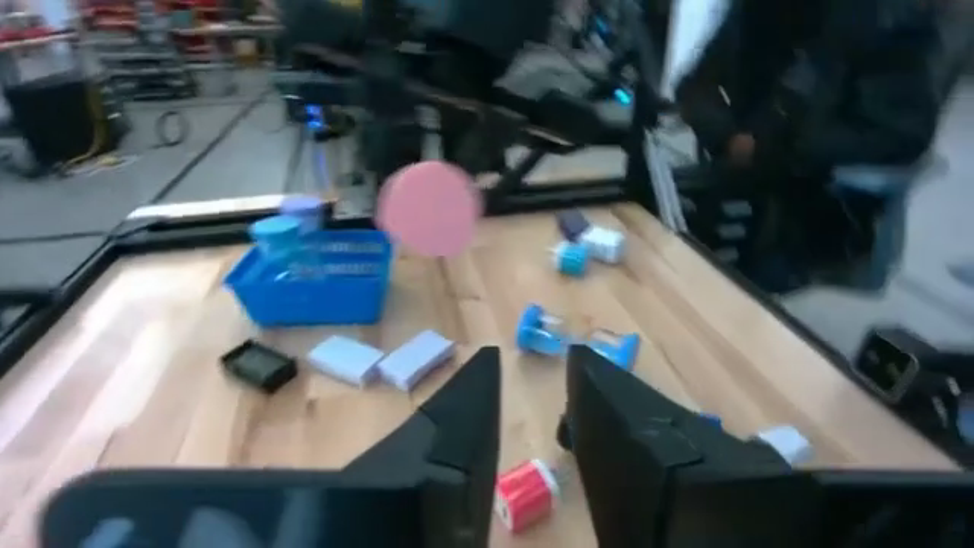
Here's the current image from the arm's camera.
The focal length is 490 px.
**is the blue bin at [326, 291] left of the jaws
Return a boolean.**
true

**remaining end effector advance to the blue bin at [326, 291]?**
34.3 centimetres

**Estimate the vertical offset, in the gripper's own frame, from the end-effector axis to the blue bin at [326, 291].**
11.8 centimetres down

